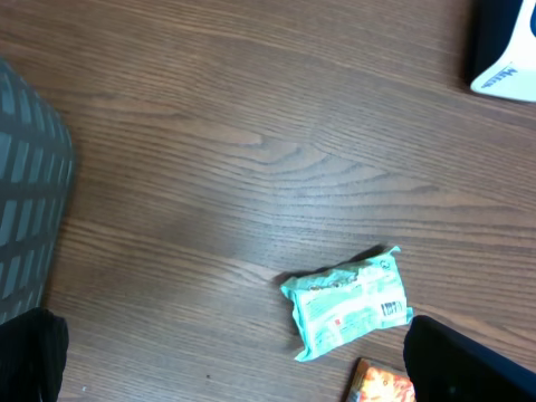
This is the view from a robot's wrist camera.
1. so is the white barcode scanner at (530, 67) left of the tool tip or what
no
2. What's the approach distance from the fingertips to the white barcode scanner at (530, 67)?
approximately 26.0 centimetres
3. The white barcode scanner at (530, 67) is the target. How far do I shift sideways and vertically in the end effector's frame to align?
right by 25.7 centimetres and up by 4.0 centimetres
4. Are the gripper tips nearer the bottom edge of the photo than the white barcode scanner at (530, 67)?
yes
